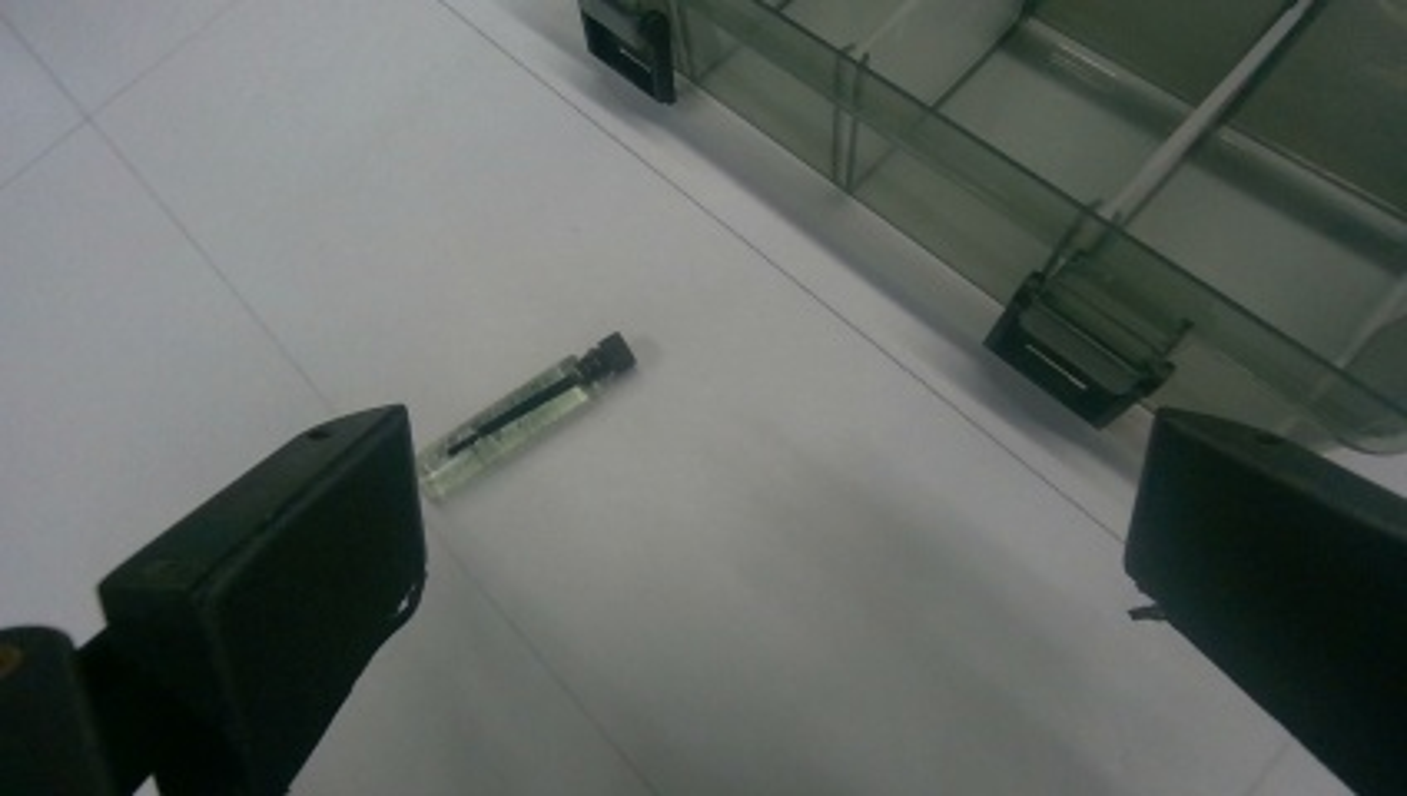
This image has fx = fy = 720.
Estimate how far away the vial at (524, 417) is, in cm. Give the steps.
True span ≈ 1.1 cm
Endpoints: (509, 392), (537, 437)
Span in pixels = √((537 - 509)² + (437 - 392)²) = 53 px
Distance = focal length × true span / span in pixels = 720 × 1.1 / 53 = 14.9 cm
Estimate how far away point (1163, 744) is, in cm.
12.2
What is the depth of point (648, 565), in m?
0.143
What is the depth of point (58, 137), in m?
0.201
